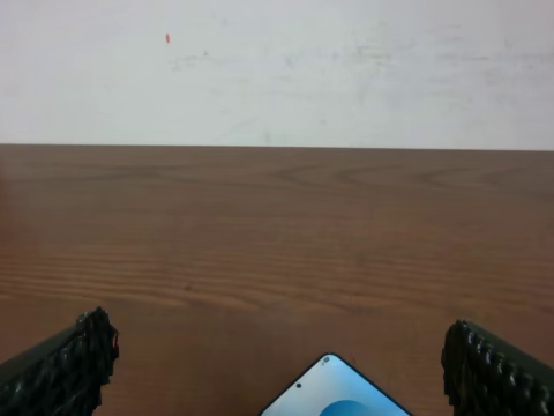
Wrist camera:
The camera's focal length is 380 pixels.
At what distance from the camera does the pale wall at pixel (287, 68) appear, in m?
~0.555 meters
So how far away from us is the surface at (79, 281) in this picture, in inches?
~13.8 inches
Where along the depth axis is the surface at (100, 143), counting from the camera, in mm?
~633 millimeters
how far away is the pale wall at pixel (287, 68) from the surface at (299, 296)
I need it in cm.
~36.1 centimeters
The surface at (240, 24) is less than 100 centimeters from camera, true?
yep
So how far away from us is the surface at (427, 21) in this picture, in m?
~0.512 meters
